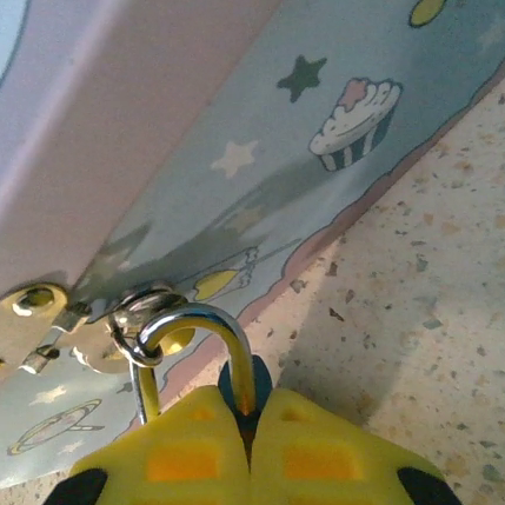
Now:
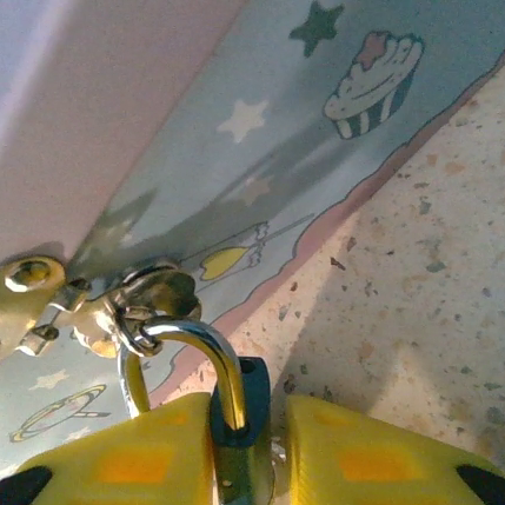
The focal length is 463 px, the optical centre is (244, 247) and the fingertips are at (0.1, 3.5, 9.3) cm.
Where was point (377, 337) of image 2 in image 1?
[374, 387]
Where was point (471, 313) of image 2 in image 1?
[467, 371]
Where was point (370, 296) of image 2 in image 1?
[367, 347]
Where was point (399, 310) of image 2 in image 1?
[397, 363]
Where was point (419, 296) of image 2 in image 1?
[416, 351]
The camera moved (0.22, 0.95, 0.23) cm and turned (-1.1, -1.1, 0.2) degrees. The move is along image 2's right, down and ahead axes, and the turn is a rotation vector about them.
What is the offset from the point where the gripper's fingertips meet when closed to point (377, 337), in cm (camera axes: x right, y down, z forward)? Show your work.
In image 1: (374, 387)
Lens distortion: small
With the camera's turn undone = (374, 387) rotated by (1.1, 1.1, -0.2) degrees = (383, 378)
Disparity in y = 378 - 337 = 41 px
Pixels from centre = 378 - 247 = 131 px
Depth = (focal length * move down - pixels from centre * move ahead) / disparity = (463 * 0.95 - 131 * 0.23) / 41 = (439.85 - 30.13) / 41 = 409.72 / 41 = 10.0 cm
Right of the camera = (x - centre x) * depth / focal length = (377 - 244) * 10.0 / 463 = 2.9 cm
Down from the camera = (y - centre y) * depth / focal length = (337 - 247) * 10.0 / 463 = 1.9 cm
From the fingertips = (right, down, depth) - fingertips = (2.9, 1.9, 10.0) - (0.1, 3.5, 9.3) = (2.8, -1.6, 0.7) cm
Between the fingers? maybe
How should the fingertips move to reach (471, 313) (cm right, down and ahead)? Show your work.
In image 1: (467, 371)
Lens distortion: small
With the camera's turn undone = (467, 371) rotated by (1.1, 1.1, -0.2) degrees = (477, 362)
Disparity in y = 362 - 313 = 49 px
Pixels from centre = 362 - 247 = 115 px
Depth = (focal length * move down - pixels from centre * move ahead) / disparity = (463 * 0.95 - 115 * 0.23) / 49 = (439.85 - 26.45) / 49 = 413.4 / 49 = 8.4 cm
Right of the camera = (x - centre x) * depth / focal length = (471 - 244) * 8.4 / 463 = 4.1 cm
Down from the camera = (y - centre y) * depth / focal length = (313 - 247) * 8.4 / 463 = 1.2 cm
From the fingertips = (right, down, depth) - fingertips = (4.1, 1.2, 8.4) - (0.1, 3.5, 9.3) = (4.0, -2.3, -0.9) cm
Between the fingers? no
